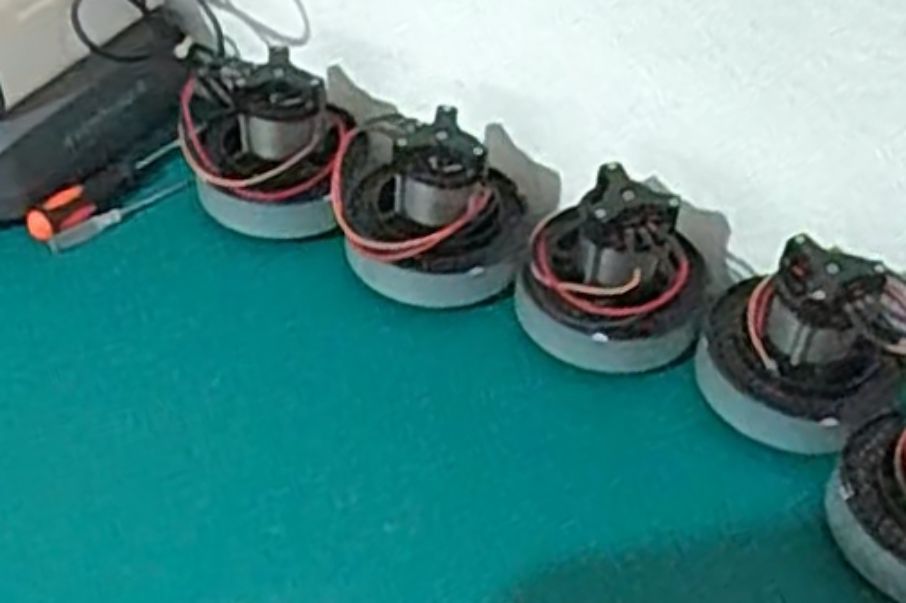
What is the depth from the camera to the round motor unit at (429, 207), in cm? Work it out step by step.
Edges: (439, 106), (439, 309)
True size parallel to the image plane ~ 13.8 cm
Size in the image = 309 - 106 = 203 px
Focal length ~ 1160 px
Distance = focal length * true size / size in the image = 1160 * 13.8 / 203 = 78.9 cm
